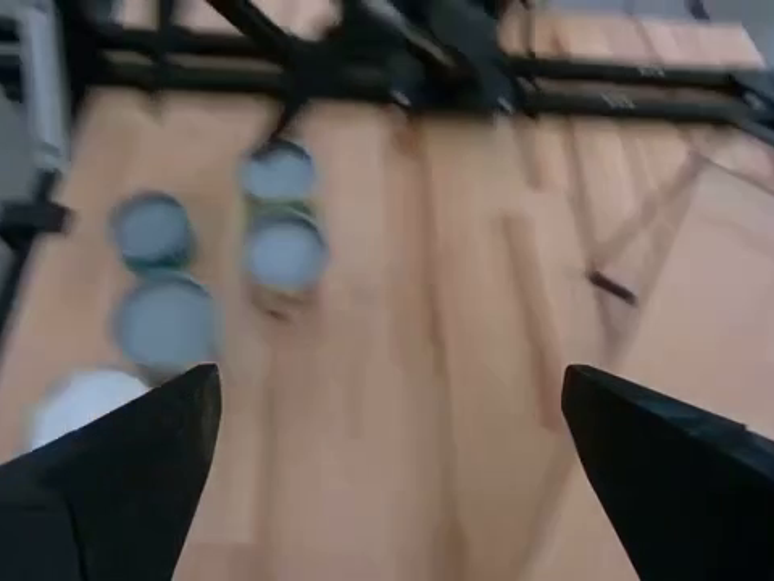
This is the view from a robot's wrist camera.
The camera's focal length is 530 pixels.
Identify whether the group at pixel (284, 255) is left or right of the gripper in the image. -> left
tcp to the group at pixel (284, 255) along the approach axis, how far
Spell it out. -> eleven inches
